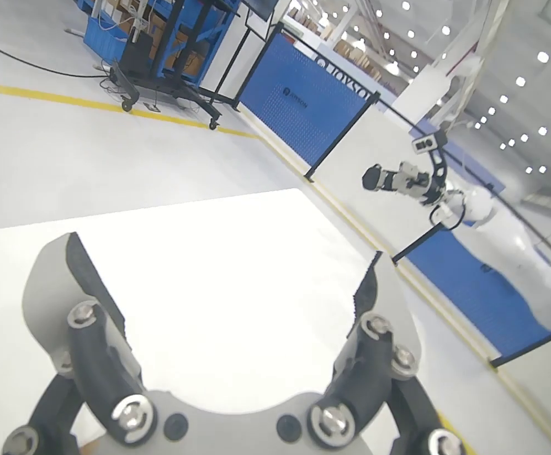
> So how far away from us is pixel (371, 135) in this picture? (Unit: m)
Approximately 3.19 meters.
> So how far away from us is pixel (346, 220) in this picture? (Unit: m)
Approximately 3.36 meters.
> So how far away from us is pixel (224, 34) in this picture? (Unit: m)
Approximately 2.88 meters.
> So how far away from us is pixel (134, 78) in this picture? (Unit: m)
Approximately 1.97 meters.
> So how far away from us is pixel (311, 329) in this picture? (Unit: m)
Approximately 0.47 meters.
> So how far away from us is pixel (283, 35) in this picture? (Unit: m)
Approximately 3.41 meters.
